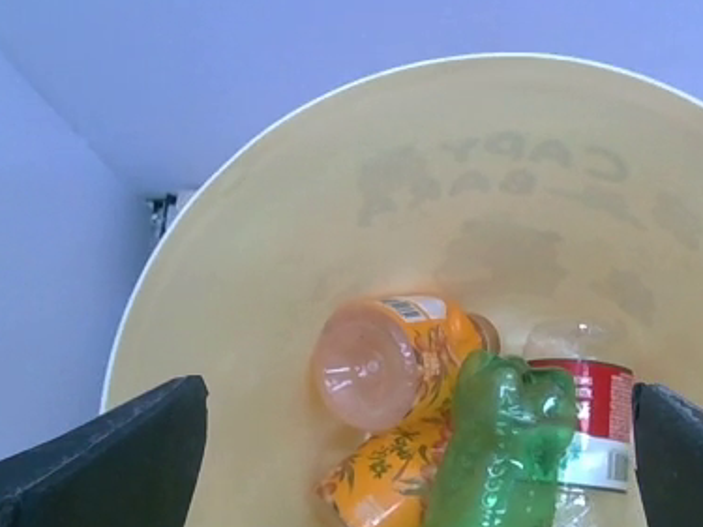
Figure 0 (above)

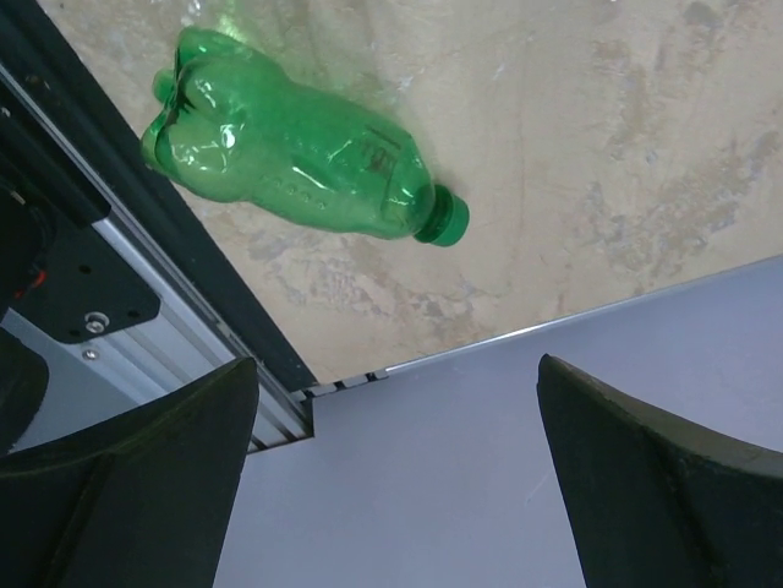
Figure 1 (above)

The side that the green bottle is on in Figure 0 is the right.
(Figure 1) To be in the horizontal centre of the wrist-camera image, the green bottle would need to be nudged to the right.
